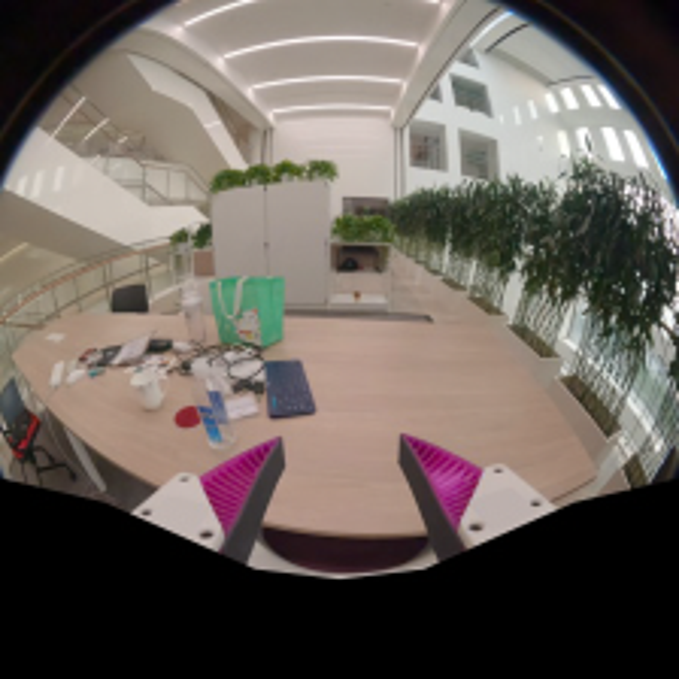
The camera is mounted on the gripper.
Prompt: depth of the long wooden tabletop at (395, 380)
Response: Around 32.0 in.

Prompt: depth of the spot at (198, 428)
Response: Around 22.6 in.

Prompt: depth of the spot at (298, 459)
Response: Around 20.6 in.

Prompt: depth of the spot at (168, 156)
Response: Around 144.3 in.

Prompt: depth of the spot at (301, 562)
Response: Around 13.8 in.

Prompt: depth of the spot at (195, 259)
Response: Around 134.5 in.

